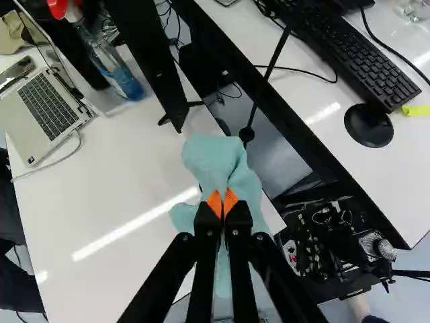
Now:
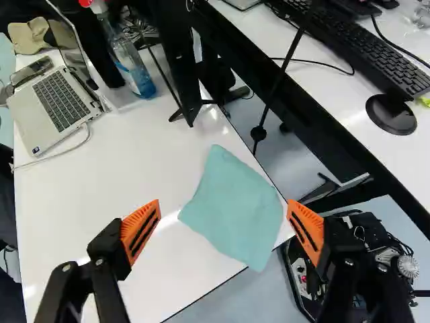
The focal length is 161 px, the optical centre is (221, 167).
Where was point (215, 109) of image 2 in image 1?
[203, 110]
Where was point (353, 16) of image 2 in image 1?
[342, 11]
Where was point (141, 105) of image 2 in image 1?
[128, 108]
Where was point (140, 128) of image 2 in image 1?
[129, 133]
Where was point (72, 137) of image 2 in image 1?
[64, 145]
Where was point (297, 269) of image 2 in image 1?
[288, 250]
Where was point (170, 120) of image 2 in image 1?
[159, 123]
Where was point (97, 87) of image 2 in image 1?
[82, 96]
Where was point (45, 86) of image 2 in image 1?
[30, 91]
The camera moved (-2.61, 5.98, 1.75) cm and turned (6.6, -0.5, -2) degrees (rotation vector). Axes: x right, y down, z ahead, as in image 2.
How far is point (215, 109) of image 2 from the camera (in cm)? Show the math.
In image 1: (203, 110)
Lens distortion: small
Without the rotation = (203, 110) rotated by (-6.6, 0.5, 2) degrees = (207, 130)
Disparity in y = 130 − 109 = 21 px
Pixels from centre = 130 − 167 = -37 px
Depth = (focal length × move down − pixels from centre × move ahead) / disparity = (161 × 5.98 − (-37) × 1.75) / 21 = (962.78 − (-64.75)) / 21 = 1027.53 / 21 = 48.9 cm
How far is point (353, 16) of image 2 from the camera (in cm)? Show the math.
In image 1: (342, 11)
Lens distortion: too large to triangulate
Depth by eye ≈ 37.0 cm
